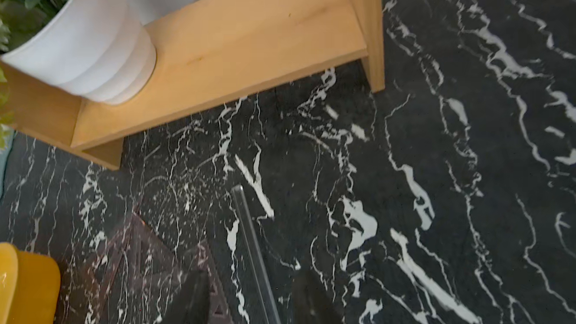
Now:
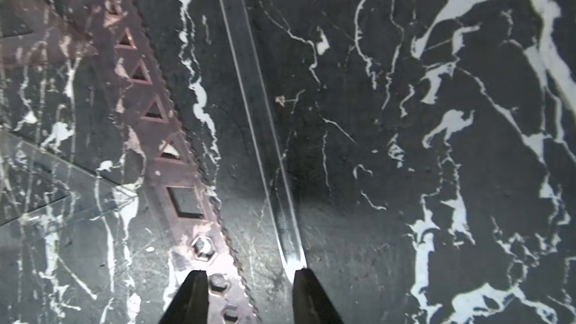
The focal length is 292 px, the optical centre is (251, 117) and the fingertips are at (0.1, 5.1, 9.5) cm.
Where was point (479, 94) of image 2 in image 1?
[381, 289]
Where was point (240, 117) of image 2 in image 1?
[260, 311]
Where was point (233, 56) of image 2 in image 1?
[255, 276]
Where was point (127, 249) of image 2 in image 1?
out of view
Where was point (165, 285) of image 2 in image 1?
out of view
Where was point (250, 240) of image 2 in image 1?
out of view
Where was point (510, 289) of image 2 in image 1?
out of view
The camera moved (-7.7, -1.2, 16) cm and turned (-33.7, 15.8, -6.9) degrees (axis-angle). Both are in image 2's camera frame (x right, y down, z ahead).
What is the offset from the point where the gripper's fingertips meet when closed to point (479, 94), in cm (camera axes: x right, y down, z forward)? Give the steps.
In image 1: (381, 289)
Lens distortion: small
Corrected for the turn = (381, 289) rotated by (33.7, -15.8, 6.9) degrees = (273, 103)
Parallax in x = 273 − 479 = -206 px
Pixels from centre = 273 − 251 = 22 px
Depth = (focal length × move right − pixels from centre × move ahead) / parallax = (292 × (-7.7) − 22 × 16) / (-206) = (-2248.4 − 352) / (-206) = -2600.4 / (-206) = 12.6 cm
Right of the camera = (x − centre x) × depth / focal length = (479 − 251) × 12.6 / 292 = 9.8 cm
Down from the camera = (y − centre y) × depth / focal length = (94 − 117) × 12.6 / 292 = -1.0 cm
Offset = (right, down, depth) − fingertips = (9.8, -1.0, 12.6) − (0.1, 5.1, 9.5) = (9.7, -6.1, 3.1) cm
Between the fingers? no
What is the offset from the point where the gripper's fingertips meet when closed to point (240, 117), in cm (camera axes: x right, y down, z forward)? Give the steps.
In image 1: (260, 311)
Lens distortion: small
Corrected for the turn = (260, 311) rotated by (33.7, -15.8, 6.9) degrees = (171, 114)
Parallax in x = 171 − 240 = -69 px
Pixels from centre = 171 − 251 = -80 px
Depth = (focal length × move right − pixels from centre × move ahead) / parallax = (292 × (-7.7) − (-80) × 16) / (-69) = (-2248.4 − (-1280)) / (-69) = -968.4 / (-69) = 14.0 cm
Right of the camera = (x − centre x) × depth / focal length = (240 − 251) × 14.0 / 292 = -0.5 cm
Down from the camera = (y − centre y) × depth / focal length = (117 − 117) × 14.0 / 292 = 0.0 cm
Offset = (right, down, depth) − fingertips = (-0.5, 0.0, 14.0) − (0.1, 5.1, 9.5) = (-0.6, -5.1, 4.5) cm
Between the fingers? no
